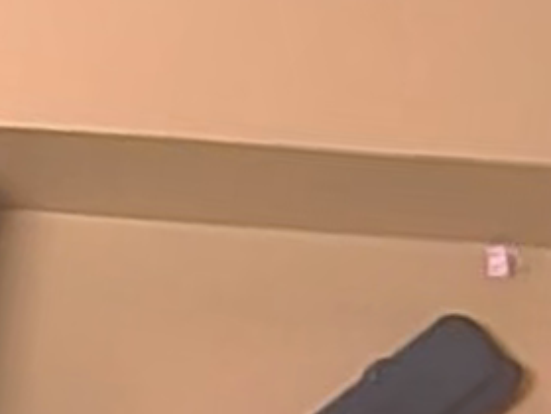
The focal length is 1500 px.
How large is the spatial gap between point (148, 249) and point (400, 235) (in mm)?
125

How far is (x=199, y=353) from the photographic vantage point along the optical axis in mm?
714

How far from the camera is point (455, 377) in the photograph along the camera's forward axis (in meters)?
0.705

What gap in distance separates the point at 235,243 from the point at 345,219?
0.183 ft

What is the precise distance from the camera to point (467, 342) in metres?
0.718

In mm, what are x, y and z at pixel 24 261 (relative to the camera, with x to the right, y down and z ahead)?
(-122, 26, 722)

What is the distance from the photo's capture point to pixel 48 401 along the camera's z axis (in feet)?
2.296

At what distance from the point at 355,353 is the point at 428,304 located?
0.045 metres

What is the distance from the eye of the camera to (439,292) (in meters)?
0.739

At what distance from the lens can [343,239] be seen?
0.746m

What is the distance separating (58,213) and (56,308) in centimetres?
4.8

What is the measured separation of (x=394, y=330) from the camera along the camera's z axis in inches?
28.53

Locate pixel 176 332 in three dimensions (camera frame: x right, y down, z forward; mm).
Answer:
(-48, 60, 717)

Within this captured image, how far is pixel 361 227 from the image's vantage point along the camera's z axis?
2.453 feet

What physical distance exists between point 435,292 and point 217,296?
10.6cm

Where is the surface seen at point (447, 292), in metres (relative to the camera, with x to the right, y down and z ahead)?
(0.083, 0.042, 0.740)

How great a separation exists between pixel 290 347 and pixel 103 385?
0.299 feet

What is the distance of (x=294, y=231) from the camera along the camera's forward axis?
0.746 meters
